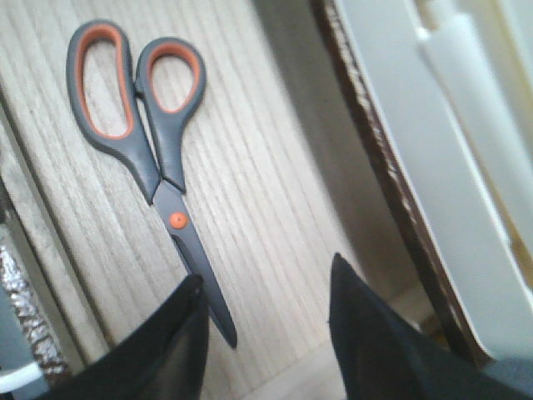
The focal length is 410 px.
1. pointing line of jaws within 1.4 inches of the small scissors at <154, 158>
no
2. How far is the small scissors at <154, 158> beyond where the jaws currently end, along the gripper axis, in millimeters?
125 millimeters
